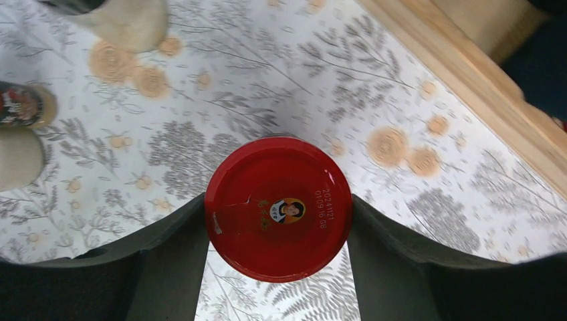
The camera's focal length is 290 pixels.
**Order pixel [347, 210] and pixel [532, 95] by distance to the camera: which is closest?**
pixel [347, 210]

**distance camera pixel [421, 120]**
11.2 inches

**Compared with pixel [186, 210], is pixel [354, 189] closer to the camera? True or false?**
false

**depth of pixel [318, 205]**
4.9 inches

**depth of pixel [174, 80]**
10.8 inches

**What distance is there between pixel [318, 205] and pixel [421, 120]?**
8.3 inches

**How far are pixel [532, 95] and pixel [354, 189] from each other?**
6.5 inches

